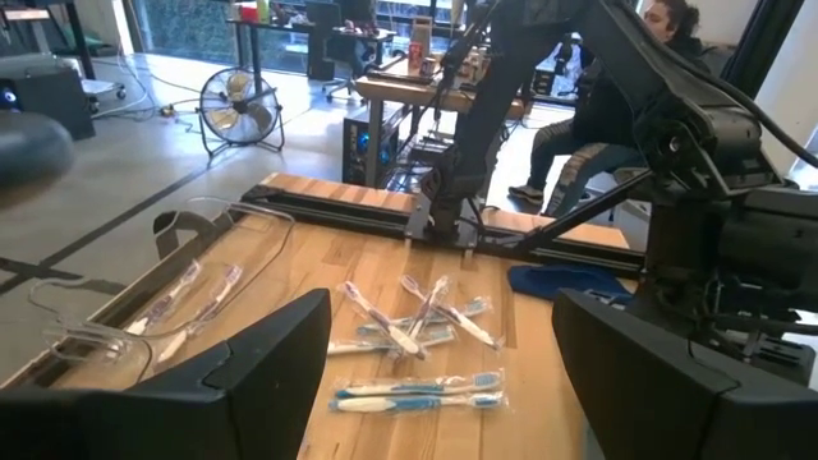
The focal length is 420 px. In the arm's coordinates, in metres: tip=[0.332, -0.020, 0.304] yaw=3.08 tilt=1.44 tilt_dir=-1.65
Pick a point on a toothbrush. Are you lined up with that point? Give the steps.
Toothbrush: pixel (481, 400)
Going straight down, the gripper lands: below the image
Error right in the image ≈ 0.096 m
Error up in the image ≈ 0.233 m
Image right, in the arm's axes = (cos(yaw), sin(yaw)) = (cos(3.08), sin(3.08)) = (-0.998, 0.062)
Image up, in the arm's axes = (-sin(yaw), cos(yaw)) = (-0.062, -0.998)
Move = error right × image right + error up × image up = 0.096 × (-0.998, 0.062) + 0.233 × (-0.062, -0.998) = (-0.110, -0.227) m
Target = tip + move = (0.332, -0.020) + (-0.110, -0.227) = (0.222, -0.247) m
Length of the move = √((-0.110)² + (-0.227)²) = 0.252 m
Lined up (within 0.02 m)? 0.252 ≥ 0.02, so no
